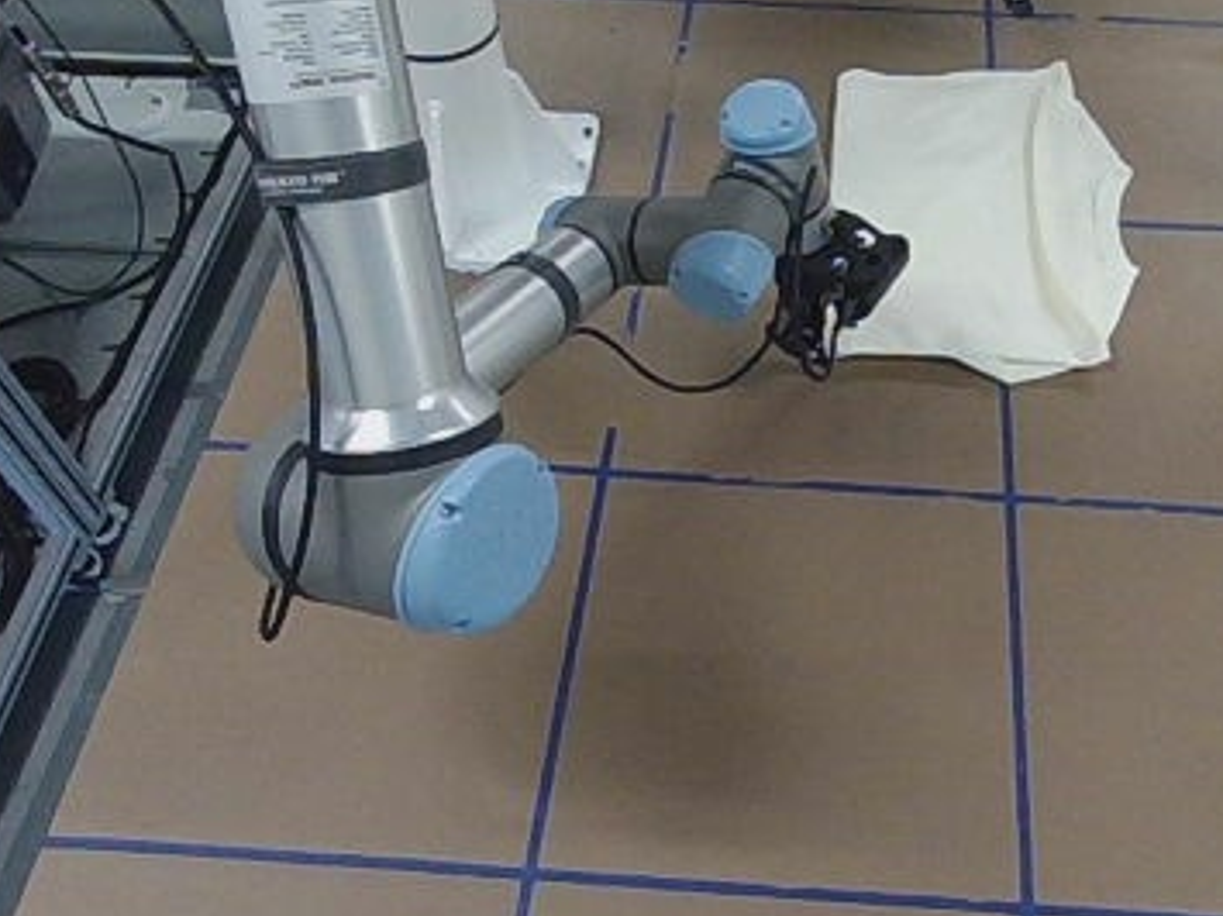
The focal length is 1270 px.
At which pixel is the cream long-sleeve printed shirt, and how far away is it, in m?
(1007, 194), 1.474 m
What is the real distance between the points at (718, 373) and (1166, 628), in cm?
51.8
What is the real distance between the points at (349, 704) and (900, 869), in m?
0.497
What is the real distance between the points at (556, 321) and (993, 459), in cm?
48.1
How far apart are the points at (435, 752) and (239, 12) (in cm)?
64.0
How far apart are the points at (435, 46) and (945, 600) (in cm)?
73.8
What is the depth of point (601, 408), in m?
1.305
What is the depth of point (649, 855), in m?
1.030
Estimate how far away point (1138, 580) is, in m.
1.189
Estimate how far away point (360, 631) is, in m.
1.155
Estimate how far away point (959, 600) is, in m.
1.173
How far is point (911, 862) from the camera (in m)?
1.032
